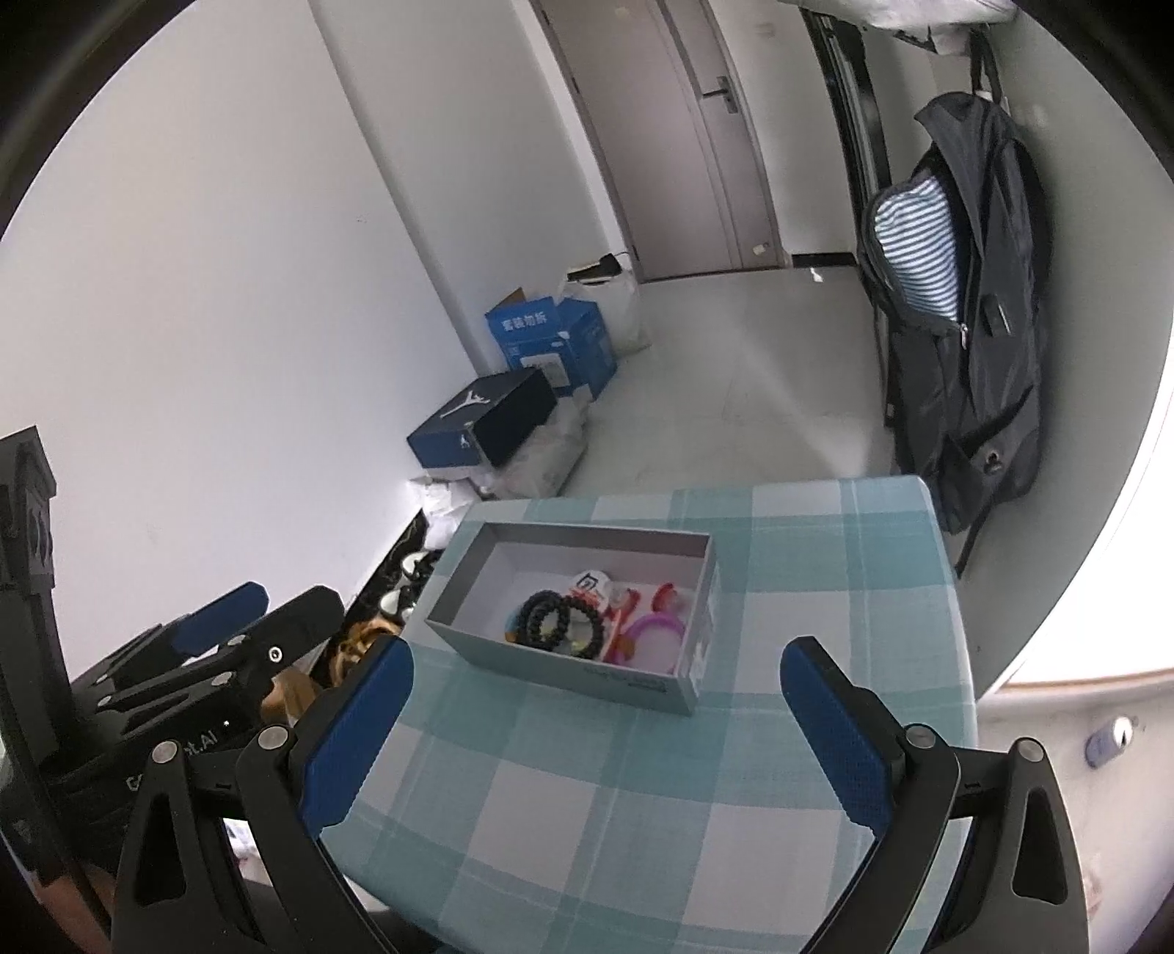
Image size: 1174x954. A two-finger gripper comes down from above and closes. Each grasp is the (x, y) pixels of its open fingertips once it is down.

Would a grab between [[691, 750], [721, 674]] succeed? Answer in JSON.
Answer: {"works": false, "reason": "slips"}

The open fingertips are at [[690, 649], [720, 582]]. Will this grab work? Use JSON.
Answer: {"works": false, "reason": "too_narrow"}

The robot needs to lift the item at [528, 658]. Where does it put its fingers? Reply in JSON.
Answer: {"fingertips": [[669, 608], [745, 621]]}

